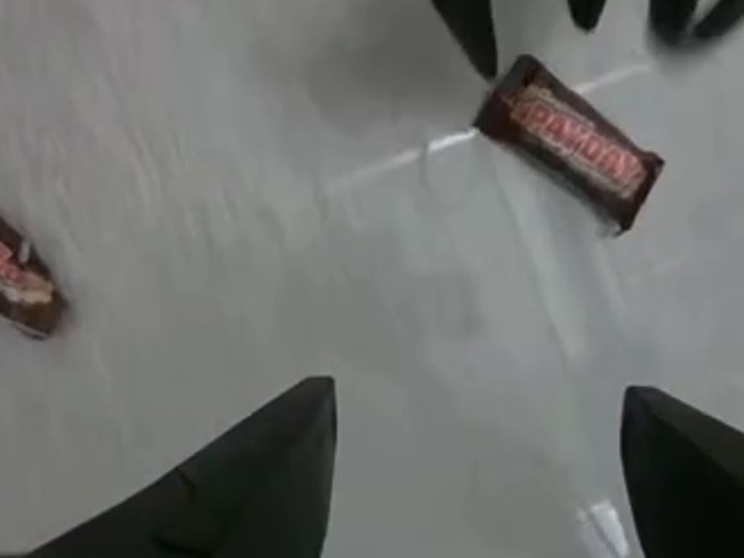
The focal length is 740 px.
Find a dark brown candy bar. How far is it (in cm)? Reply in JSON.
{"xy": [537, 118], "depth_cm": 32.9}
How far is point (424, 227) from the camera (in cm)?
34.4
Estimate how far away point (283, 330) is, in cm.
34.2
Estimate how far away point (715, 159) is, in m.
0.351
